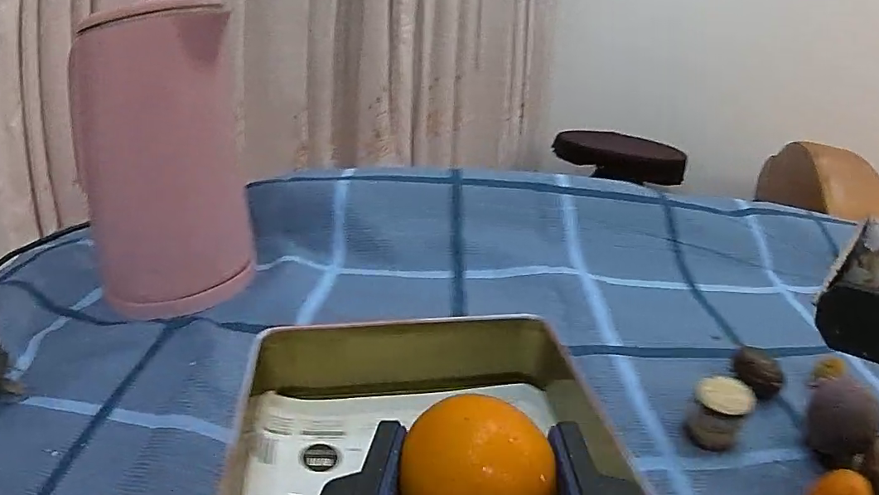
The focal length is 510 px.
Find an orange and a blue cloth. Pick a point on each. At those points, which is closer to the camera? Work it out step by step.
Orange: at (475, 465), depth ≈ 9.4 cm
Blue cloth: at (97, 473), depth ≈ 18.9 cm
Comparison: 9.4 < 18.9
Closer to the camera: orange
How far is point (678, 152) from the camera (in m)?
2.075
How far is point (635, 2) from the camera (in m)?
2.166
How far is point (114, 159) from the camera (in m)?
0.271
